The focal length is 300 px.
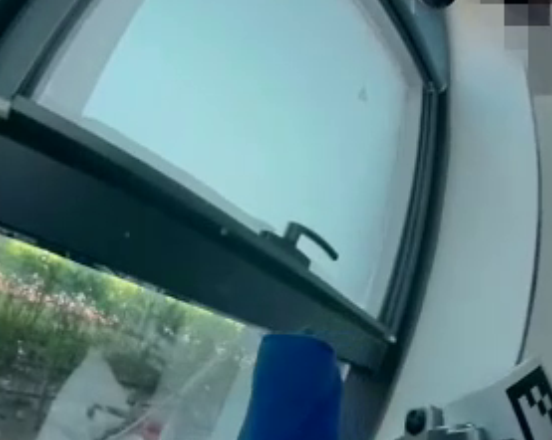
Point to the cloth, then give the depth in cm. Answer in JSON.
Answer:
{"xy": [291, 395], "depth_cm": 13.9}

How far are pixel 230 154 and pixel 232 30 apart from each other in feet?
0.618

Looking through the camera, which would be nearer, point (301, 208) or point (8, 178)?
point (8, 178)

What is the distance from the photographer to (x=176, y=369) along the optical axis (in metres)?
0.429

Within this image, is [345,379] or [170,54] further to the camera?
[345,379]

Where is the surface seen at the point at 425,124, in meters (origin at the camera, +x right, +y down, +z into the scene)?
(0.447, -0.289, 0.936)

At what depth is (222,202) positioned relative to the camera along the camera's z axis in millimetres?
412

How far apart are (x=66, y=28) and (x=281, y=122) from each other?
1.104ft

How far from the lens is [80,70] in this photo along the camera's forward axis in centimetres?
27.0

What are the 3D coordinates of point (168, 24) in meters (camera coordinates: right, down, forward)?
(-0.115, -0.254, 0.354)

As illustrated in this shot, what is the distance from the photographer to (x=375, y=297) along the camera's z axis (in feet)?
2.510

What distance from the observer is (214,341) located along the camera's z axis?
19.10 inches

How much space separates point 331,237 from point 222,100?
0.328 meters

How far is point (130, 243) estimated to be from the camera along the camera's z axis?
269 millimetres

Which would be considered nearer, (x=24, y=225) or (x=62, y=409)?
(x=24, y=225)

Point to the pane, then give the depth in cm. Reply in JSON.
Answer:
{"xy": [62, 361], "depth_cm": 28.6}

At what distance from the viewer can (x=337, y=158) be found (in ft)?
2.043

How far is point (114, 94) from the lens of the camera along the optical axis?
300 mm

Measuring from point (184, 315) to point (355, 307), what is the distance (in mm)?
344

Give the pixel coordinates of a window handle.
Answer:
(299, 235)
